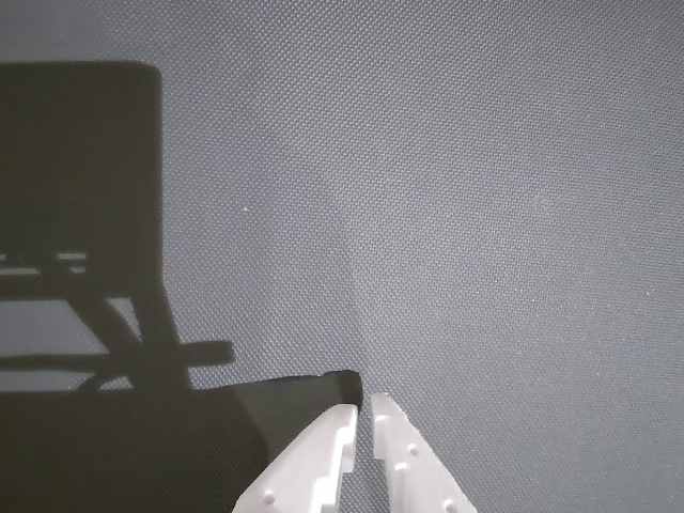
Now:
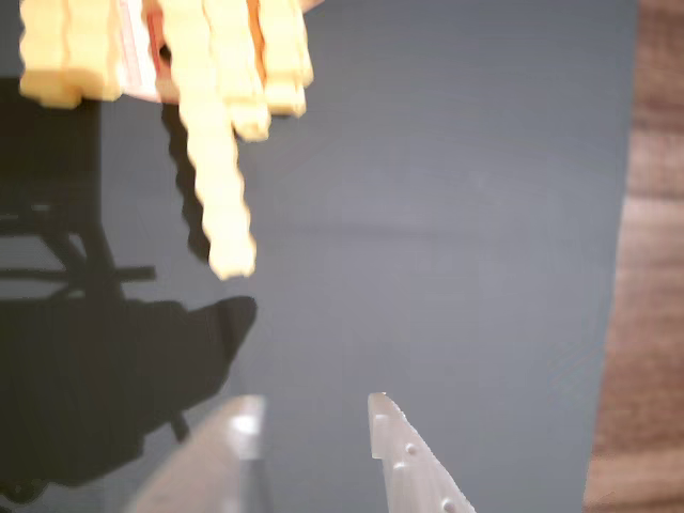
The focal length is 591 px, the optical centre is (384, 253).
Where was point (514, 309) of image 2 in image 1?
out of view
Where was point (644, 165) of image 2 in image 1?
out of view
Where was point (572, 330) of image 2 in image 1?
out of view
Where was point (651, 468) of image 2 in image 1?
out of view
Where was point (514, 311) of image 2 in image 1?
out of view
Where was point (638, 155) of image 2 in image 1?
out of view
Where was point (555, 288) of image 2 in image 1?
out of view
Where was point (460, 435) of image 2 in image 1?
out of view
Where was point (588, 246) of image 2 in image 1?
out of view
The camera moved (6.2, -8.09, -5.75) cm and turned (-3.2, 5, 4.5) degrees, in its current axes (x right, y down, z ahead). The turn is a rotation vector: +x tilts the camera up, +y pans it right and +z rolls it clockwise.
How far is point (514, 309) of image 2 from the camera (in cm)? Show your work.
Match in image 1: out of view, so can't triangulate
Depth ≈ 19.6 cm
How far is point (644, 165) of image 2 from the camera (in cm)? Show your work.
Match in image 1: out of view, so can't triangulate
Depth ≈ 20.1 cm
